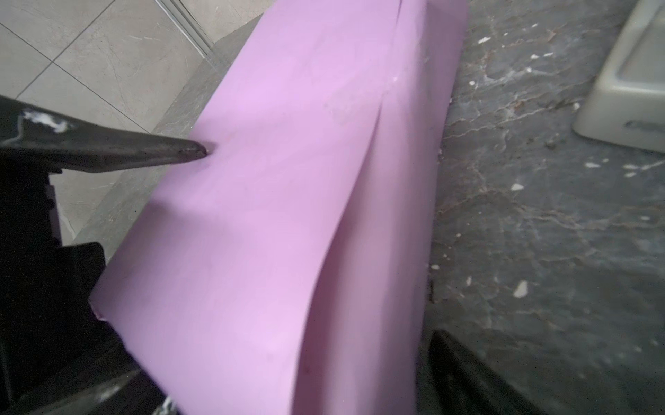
Need to know if point (336, 61) is further from the camera than point (537, 46). True or false?
false
What is the range offset of point (537, 65) behind point (543, 294)?
1.7 in
how far past point (576, 304) is point (200, 34), depth-wise
21.8 in
Distance of point (336, 61) relative to point (200, 34)?
29.4 in
What is the depth value of point (367, 90)?
2.9 in
Any idea how far point (576, 304) is from point (537, 65)?
4.9 in
